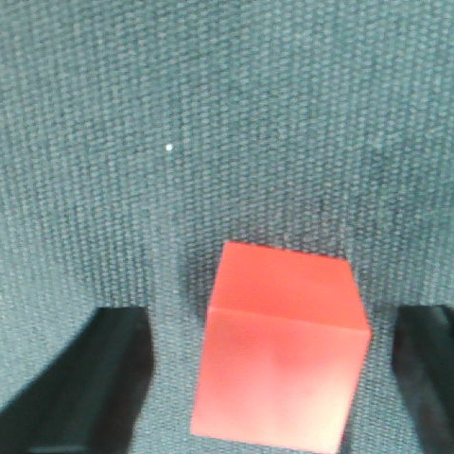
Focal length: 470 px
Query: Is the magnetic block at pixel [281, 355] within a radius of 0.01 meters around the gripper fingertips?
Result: no
